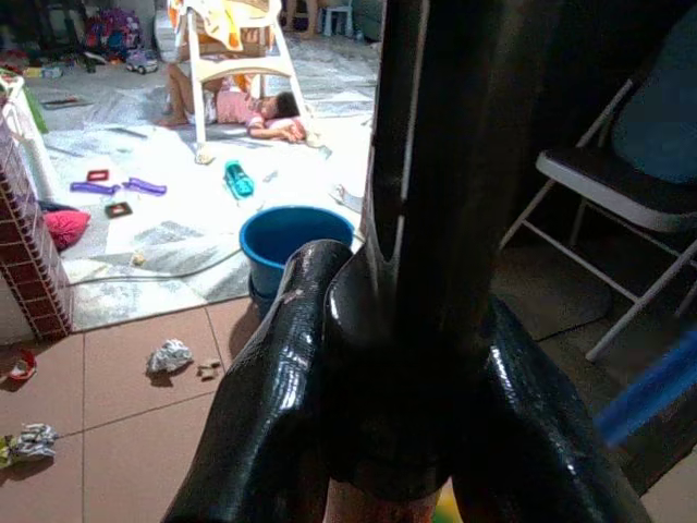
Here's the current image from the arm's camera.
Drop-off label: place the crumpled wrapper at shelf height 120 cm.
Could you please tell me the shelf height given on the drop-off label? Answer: 120 cm
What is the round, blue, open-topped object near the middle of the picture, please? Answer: It is a blue bucket.
Let me check the distance from the folding chair at <621, 196> to pixel <121, 278>. Answer: 1228 millimeters.
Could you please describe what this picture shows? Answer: A black gripper is in front of a tiled floor and a brightly lit area with scattered items, where a child lies on the floor near a high chair, with a bucket and a chair closer to the camera.
I want the depth gap: how far behind pixel <72, 499> is pixel <121, 278>? Answer: 438 millimeters.
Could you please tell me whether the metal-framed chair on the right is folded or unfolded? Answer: The chair is unfolded.
The folding chair at <621, 196> — depth? Answer: 929 millimeters.
camera to pixel <672, 48> distance pls Answer: 1007 millimeters.
